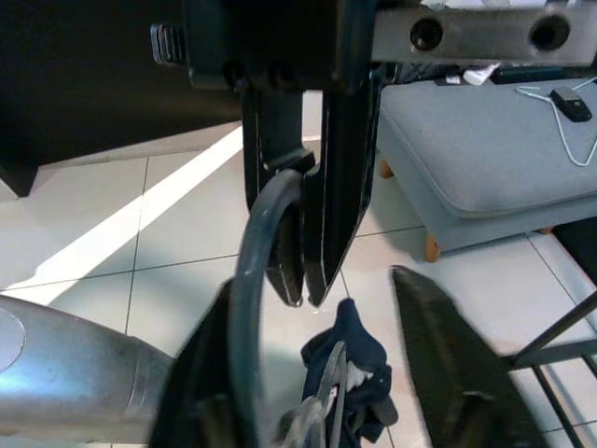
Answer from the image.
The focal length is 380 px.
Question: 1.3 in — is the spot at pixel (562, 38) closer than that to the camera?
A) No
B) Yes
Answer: A

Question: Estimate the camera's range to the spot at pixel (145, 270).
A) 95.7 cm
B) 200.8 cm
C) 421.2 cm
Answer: A

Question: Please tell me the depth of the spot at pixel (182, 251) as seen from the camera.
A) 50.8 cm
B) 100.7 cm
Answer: B

